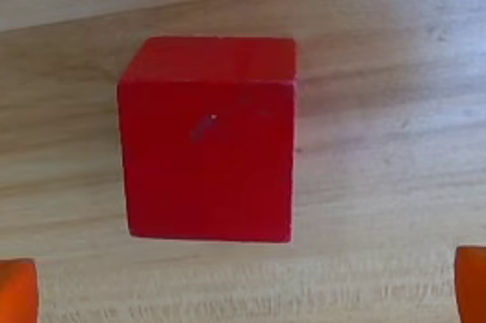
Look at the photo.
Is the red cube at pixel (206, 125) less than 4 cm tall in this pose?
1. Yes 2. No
2.

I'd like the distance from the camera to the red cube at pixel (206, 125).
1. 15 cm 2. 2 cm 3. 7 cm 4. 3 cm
1.

